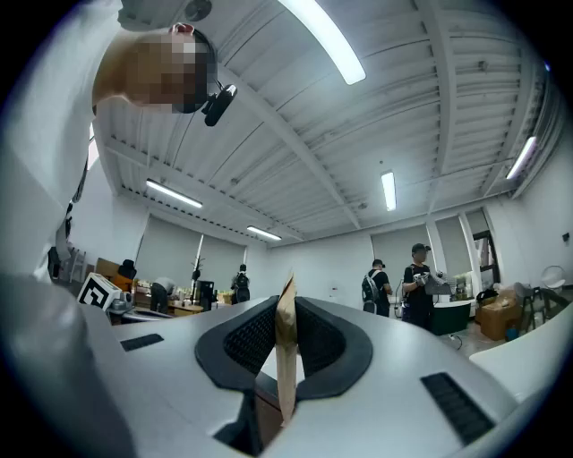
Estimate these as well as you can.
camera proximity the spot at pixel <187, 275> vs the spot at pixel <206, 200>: The spot at pixel <206, 200>.
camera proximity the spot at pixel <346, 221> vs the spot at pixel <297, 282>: The spot at pixel <346, 221>.
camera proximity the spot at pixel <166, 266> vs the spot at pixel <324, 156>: The spot at pixel <324, 156>.
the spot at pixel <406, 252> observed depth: 2.73 metres.
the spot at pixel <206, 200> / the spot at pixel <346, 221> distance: 3.66 metres.
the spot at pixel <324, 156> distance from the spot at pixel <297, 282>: 3.94 metres.
